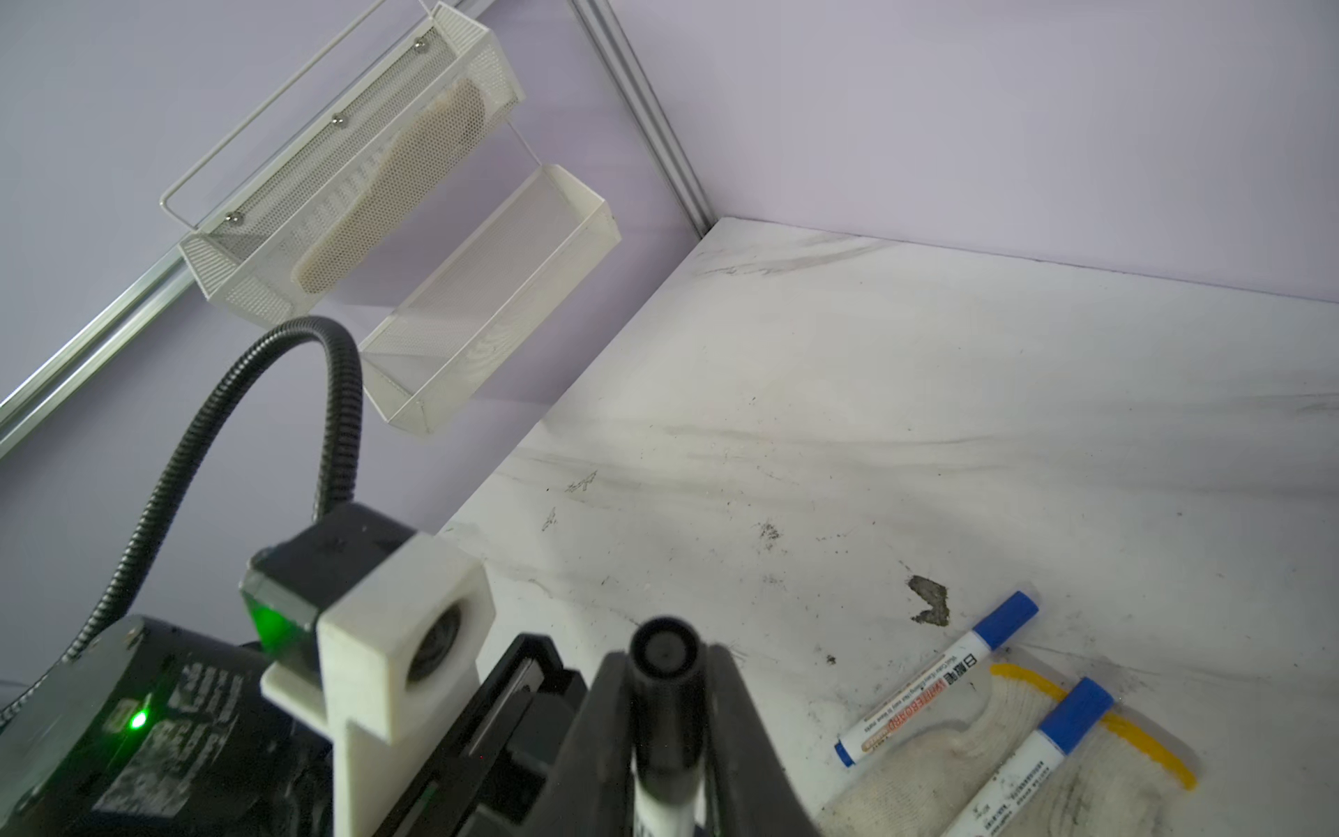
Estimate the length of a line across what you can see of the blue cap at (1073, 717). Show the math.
Actual size: about 3.4 cm
Edge pixels: (1052, 741), (1101, 687)
Apparent size = sqrt((1101 - 1052)^2 + (741 - 687)^2) = 73 px
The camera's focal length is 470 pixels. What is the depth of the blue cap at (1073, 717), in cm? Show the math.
Distance = focal length * actual size / apparent size = 470 * 3.4 / 73 = 21.9 cm
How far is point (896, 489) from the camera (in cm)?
35.0
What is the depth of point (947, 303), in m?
0.415
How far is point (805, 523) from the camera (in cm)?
37.5
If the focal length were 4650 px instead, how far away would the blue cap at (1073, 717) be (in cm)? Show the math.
Distance = focal length * actual size / apparent size = 4650 * 3.4 / 73 = 216.6 cm
